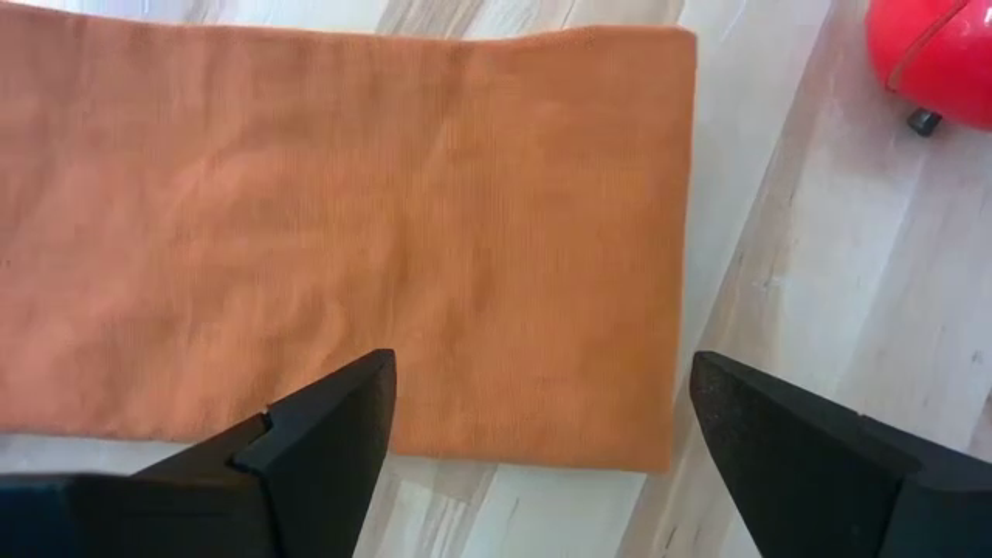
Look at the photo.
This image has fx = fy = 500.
Q: Tell me the end-effector-frame translation to the orange cloth at 343,217. Measure in centimetres.
A: 5.7 centimetres to the left / 2.3 centimetres up / 4.9 centimetres forward
